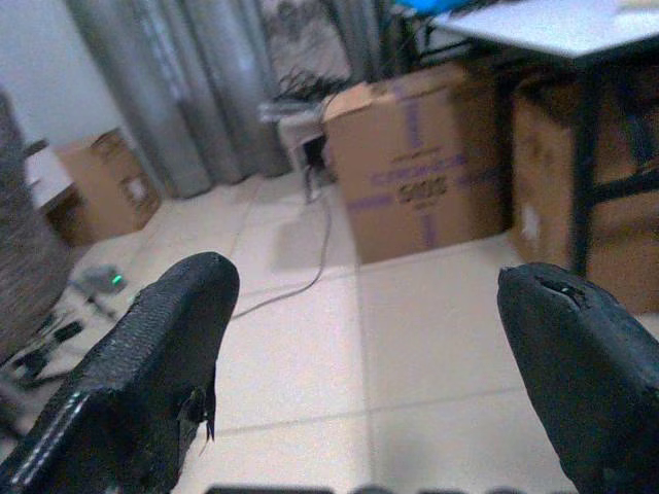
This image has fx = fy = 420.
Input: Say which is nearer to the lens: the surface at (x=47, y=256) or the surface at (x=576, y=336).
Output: The surface at (x=576, y=336)
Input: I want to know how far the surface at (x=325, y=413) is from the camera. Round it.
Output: About 96 cm
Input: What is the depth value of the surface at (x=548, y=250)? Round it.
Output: About 94 cm
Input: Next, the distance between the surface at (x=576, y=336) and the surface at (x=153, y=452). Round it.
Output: About 7 cm
